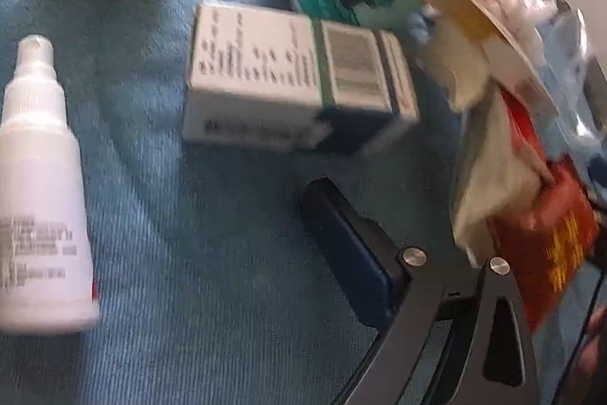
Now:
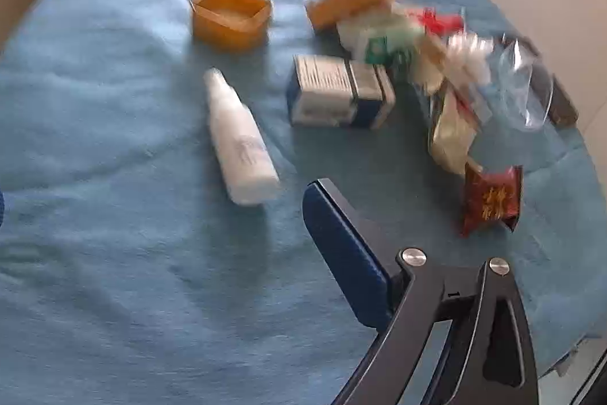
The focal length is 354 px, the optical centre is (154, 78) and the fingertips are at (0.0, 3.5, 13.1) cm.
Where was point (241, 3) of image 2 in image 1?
out of view
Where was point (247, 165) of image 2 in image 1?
[5, 293]
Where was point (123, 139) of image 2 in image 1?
out of view
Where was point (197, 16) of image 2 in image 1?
out of view
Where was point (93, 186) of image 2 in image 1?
out of view
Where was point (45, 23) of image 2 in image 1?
out of view
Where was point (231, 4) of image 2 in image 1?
out of view
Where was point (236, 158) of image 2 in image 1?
out of view
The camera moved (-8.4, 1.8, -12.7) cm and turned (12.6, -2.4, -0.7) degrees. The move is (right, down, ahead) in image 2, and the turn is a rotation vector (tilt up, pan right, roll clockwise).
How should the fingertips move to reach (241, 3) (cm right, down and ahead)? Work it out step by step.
Match in image 1: out of view, so can't triangulate
Depth by eye ≈ 32.6 cm
Right of the camera ≈ 8.3 cm
Down from the camera ≈ -7.2 cm
From the fingertips = (right, down, depth) − fingertips = (8.3, -7.2, 32.6) − (0.0, 3.5, 13.1) = (8.3, -10.7, 19.5) cm
Between the fingers? no
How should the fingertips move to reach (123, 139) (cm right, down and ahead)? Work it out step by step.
Match in image 1: out of view, so can't triangulate
Depth by eye ≈ 23.6 cm
Right of the camera = (x − centre x) × depth ÷ focal length = (123 − 154) × 23.6 ÷ 354 = -2.1 cm
Down from the camera = (y − centre y) × depth ÷ focal length = (139 − 78) × 23.6 ÷ 354 = 4.1 cm
From the fingertips = (right, down, depth) − fingertips = (-2.1, 4.1, 23.6) − (0.0, 3.5, 13.1) = (-2.1, 0.6, 10.5) cm
Between the fingers? no
